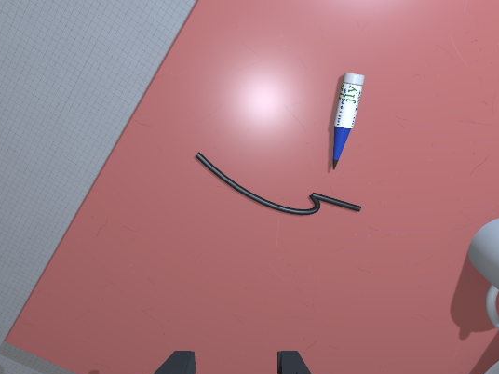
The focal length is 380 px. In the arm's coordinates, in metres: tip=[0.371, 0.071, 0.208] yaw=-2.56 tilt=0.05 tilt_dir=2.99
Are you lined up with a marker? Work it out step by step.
Marker: at (345, 112)
Where the gripper would land: (251, 143)
Offset right in the picture ≈ 0.086 m
Offset up in the picture ≈ 0.029 m
Picture right, in the arm's axes = (cos(yaw), sin(yaw)) = (cos(-2.56), sin(-2.56)) = (-0.836, -0.549)
Picture up, in the arm's axes = (-sin(yaw), cos(yaw)) = (0.549, -0.836)
Move = offset right × picture right + offset up × picture up = 0.086 × (-0.836, -0.549) + 0.029 × (0.549, -0.836) = (-0.056, -0.071) m
Target = tip + move = (0.371, 0.071) + (-0.056, -0.071) = (0.315, 0.000) m
Distance to move = √((-0.056)² + (-0.071)²) = 0.090 m
Lined up (within 0.02 m)? 0.090 ≥ 0.02, so no
